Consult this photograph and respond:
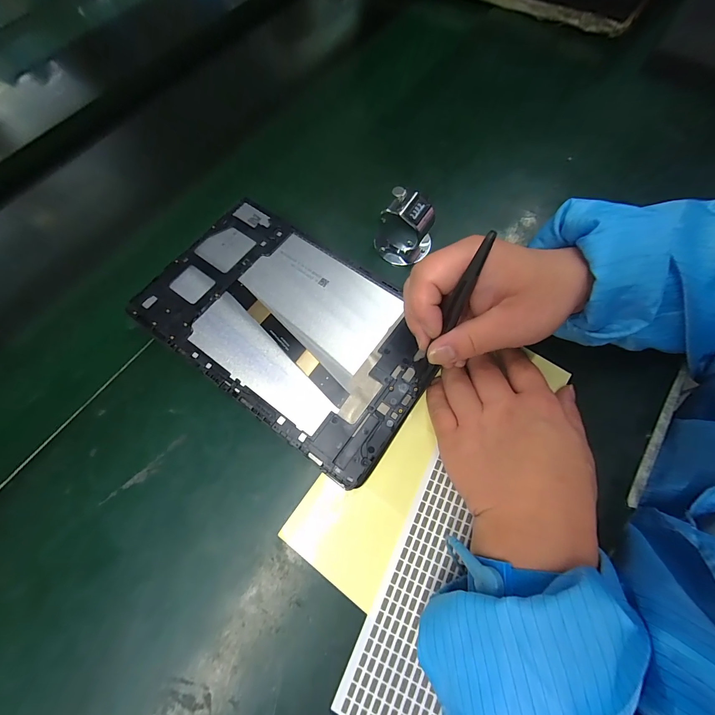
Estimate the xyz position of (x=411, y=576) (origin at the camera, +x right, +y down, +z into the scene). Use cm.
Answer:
(3.7, 14.9, 22.3)

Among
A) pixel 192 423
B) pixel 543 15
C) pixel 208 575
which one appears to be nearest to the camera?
pixel 208 575

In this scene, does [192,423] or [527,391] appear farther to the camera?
[192,423]

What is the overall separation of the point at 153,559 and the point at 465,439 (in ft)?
0.773

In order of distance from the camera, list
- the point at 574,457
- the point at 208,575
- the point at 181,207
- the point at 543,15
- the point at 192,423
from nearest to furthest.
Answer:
the point at 574,457 < the point at 208,575 < the point at 192,423 < the point at 181,207 < the point at 543,15

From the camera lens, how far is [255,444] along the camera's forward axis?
257 millimetres

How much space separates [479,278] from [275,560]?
9.09 inches

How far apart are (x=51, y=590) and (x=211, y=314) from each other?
0.222 meters

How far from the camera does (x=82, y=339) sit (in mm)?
299

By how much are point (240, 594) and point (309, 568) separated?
0.162ft

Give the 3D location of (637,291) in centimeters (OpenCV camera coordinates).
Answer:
(17.1, -4.0, 20.1)

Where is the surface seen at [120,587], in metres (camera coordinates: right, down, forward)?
(-0.164, 0.159, 0.227)

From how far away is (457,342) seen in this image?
203 millimetres

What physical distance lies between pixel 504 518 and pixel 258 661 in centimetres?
18.2

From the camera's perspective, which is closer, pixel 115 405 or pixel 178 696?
pixel 178 696

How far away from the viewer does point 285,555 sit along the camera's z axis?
0.231 m

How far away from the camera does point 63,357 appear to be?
0.975 ft

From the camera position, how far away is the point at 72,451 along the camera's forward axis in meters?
0.261

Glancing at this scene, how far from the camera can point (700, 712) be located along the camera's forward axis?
13.5cm

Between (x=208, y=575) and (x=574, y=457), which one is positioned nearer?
(x=574, y=457)

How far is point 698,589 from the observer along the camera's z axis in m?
0.186

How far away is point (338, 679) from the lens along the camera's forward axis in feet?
0.675

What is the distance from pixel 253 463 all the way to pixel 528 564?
0.625 feet
